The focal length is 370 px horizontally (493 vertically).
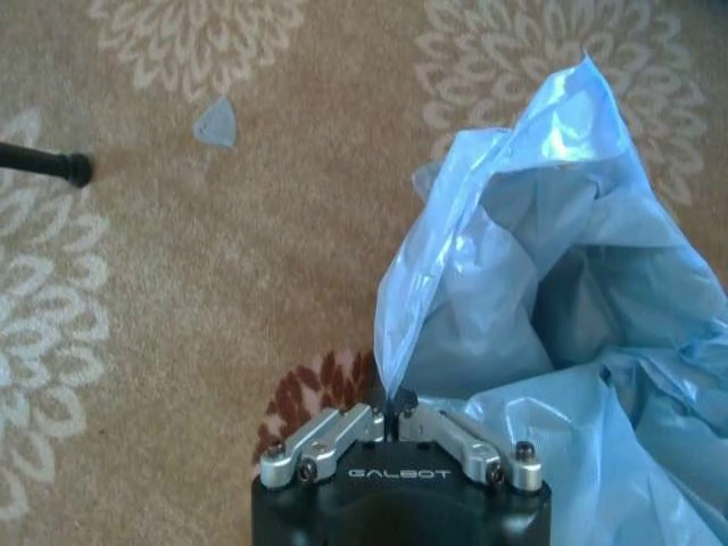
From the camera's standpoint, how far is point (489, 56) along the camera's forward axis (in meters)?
0.554

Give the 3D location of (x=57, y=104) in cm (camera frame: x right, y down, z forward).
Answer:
(-41.7, -17.2, 49.0)

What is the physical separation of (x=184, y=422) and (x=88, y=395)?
115 mm

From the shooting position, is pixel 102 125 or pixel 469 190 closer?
pixel 469 190

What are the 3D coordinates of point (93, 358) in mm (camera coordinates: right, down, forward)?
(-330, 74, 438)

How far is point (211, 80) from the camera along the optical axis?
51.4 cm

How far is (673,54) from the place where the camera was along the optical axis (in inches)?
22.61

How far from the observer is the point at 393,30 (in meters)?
0.548

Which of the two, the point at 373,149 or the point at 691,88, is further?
the point at 691,88

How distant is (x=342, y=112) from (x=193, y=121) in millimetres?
203

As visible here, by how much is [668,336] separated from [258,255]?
1.368ft

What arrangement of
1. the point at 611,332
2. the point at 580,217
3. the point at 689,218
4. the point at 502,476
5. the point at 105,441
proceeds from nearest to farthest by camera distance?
the point at 502,476 → the point at 580,217 → the point at 611,332 → the point at 105,441 → the point at 689,218

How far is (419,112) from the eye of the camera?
528mm

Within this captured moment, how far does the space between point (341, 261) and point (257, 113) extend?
0.196 metres

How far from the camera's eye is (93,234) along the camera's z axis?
46.3cm

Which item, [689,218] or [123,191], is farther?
[689,218]

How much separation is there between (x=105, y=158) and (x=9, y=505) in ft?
1.046

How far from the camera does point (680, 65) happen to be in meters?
0.571

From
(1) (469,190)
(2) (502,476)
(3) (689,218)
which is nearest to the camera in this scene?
(2) (502,476)

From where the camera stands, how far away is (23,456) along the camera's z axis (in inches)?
16.30

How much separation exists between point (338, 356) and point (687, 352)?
0.334m

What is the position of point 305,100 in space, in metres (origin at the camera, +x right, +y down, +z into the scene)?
(-0.090, -0.185, 0.519)

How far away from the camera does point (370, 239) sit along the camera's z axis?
0.491m
